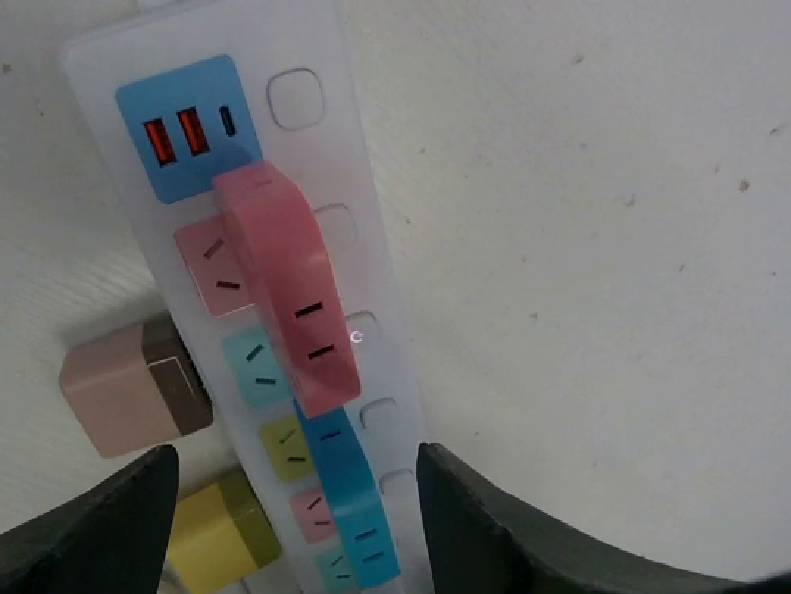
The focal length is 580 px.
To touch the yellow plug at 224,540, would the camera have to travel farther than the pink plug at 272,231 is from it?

yes

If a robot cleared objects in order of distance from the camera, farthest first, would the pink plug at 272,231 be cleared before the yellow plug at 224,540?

no

